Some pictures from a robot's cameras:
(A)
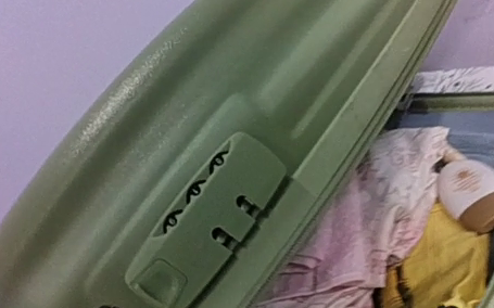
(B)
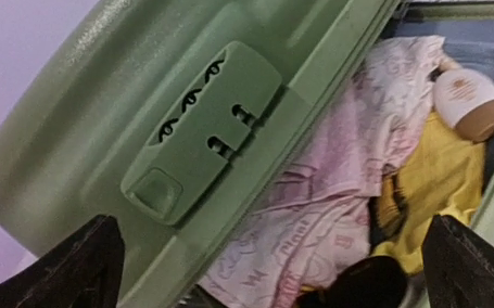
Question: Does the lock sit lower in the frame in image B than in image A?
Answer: No

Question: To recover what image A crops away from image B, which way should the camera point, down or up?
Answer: Down

